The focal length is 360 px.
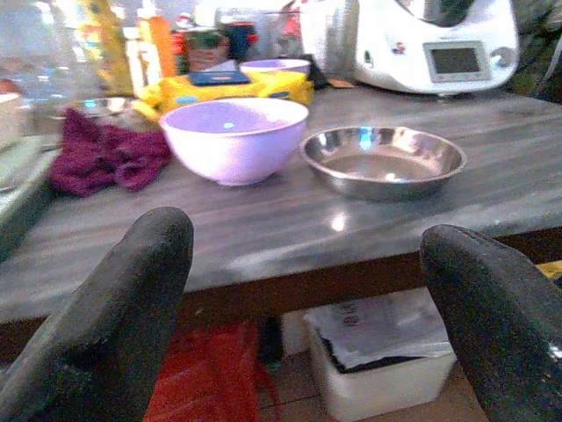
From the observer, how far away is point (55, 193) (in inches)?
13.70

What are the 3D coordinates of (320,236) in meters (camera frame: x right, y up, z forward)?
(0.027, -0.021, 0.273)

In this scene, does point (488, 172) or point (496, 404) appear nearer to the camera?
point (496, 404)

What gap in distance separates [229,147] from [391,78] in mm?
471

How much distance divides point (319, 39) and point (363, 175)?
54.7 centimetres

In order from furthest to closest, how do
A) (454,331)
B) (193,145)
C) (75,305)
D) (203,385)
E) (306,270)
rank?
(203,385), (193,145), (306,270), (454,331), (75,305)

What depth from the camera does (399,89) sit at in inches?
26.08

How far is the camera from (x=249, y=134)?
29.1 cm

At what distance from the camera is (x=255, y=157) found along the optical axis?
0.31 meters

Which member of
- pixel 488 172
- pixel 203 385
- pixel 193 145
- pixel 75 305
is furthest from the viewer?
pixel 203 385

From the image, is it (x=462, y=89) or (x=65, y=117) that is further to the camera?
(x=462, y=89)

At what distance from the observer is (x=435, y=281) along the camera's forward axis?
0.09 meters

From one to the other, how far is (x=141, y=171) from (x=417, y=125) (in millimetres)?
382

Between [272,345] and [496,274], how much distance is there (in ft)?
3.21

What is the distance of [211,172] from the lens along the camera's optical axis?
32.4 cm

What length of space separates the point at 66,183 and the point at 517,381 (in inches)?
14.82

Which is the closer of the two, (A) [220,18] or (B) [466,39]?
(B) [466,39]

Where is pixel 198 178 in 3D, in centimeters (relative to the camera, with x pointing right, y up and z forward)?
(-8.8, 3.0, 36.9)

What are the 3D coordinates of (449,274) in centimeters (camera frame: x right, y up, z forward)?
(4.0, -1.6, 8.6)

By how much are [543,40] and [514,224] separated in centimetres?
78.4

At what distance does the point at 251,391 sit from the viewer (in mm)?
558

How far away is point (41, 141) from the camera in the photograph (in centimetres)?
43.5

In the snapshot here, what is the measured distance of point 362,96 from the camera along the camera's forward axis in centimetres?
70.1
